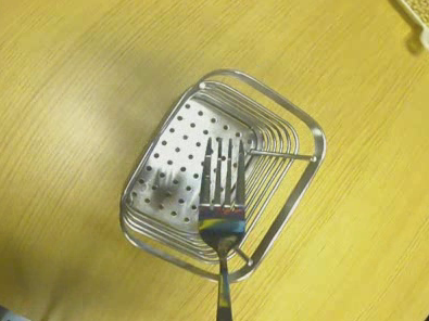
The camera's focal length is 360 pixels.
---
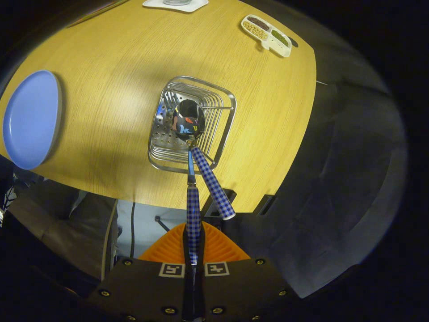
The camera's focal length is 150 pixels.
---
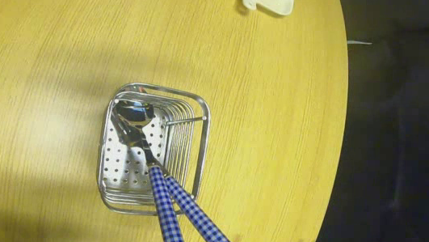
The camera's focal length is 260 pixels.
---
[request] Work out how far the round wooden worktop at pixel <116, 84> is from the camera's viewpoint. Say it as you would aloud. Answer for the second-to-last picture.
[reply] sixteen centimetres
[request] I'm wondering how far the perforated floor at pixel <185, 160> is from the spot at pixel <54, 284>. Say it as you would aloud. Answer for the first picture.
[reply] fifteen centimetres
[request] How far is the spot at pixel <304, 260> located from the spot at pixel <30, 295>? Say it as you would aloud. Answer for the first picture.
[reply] twenty-four centimetres
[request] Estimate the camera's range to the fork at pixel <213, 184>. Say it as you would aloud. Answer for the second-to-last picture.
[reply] fourteen centimetres
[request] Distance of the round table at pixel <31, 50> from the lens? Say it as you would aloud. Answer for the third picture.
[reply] twenty-four centimetres
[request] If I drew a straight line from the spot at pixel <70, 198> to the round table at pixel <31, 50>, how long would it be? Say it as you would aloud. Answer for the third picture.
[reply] twenty centimetres
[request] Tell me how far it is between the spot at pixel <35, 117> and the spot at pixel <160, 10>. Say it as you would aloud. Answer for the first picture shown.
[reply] thirteen centimetres
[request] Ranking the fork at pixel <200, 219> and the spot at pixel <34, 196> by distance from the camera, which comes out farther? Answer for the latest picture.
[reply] the spot at pixel <34, 196>
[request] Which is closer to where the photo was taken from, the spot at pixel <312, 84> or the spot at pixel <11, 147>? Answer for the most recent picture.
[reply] the spot at pixel <11, 147>
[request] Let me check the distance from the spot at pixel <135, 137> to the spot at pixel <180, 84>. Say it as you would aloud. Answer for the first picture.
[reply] six centimetres
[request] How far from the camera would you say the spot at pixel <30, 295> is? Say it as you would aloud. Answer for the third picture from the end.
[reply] twenty-four centimetres
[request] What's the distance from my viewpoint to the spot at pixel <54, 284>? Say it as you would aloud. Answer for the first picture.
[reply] twenty-five centimetres
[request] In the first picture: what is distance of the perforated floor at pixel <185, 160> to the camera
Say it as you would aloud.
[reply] twenty-seven centimetres
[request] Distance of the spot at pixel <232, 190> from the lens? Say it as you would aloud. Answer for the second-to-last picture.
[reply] thirty-four centimetres
